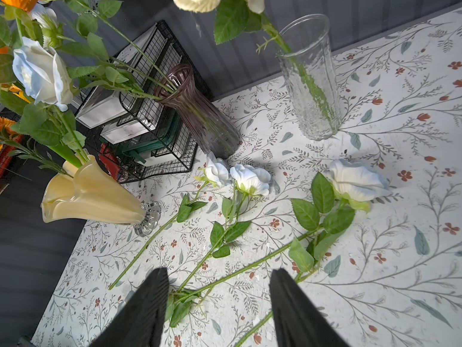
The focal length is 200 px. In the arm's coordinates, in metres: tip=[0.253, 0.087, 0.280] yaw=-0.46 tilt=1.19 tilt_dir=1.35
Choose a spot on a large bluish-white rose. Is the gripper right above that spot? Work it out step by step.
Large bluish-white rose: at (39, 67)
Spot straight below the gripper: (319, 313)
Gap right in the image ≈ -0.213 m
Gap up in the image ≈ 0.223 m
Image right, in the arm's axes = (cos(yaw), sin(yaw)) = (cos(-0.46), sin(-0.46)) = (0.896, -0.444)
Image up, in the arm's axes = (-sin(yaw), cos(yaw)) = (0.444, 0.896)
Move = gap right × image right + gap up × image up = -0.213 × (0.896, -0.444) + 0.223 × (0.444, 0.896) = (-0.092, 0.294) m
New position = tip + move = (0.253, 0.087) + (-0.092, 0.294) = (0.161, 0.381) m
Distance to move = √((-0.092)² + 0.294²) = 0.308 m
Lined up (within 0.02 m)? 0.308 ≥ 0.02, so no
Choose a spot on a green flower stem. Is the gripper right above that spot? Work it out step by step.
Green flower stem: at (206, 183)
Spot straight below the gripper: (319, 313)
Gap right in the image ≈ -0.182 m
Gap up in the image ≈ 0.239 m
Image right, in the arm's axes = (cos(yaw), sin(yaw)) = (cos(-0.46), sin(-0.46)) = (0.896, -0.444)
Image up, in the arm's axes = (-sin(yaw), cos(yaw)) = (0.444, 0.896)
Move = gap right × image right + gap up × image up = -0.182 × (0.896, -0.444) + 0.239 × (0.444, 0.896) = (-0.057, 0.295) m
New position = tip + move = (0.253, 0.087) + (-0.057, 0.295) = (0.196, 0.382) m
Distance to move = √((-0.057)² + 0.295²) = 0.300 m
Lined up (within 0.02 m)? 0.300 ≥ 0.02, so no
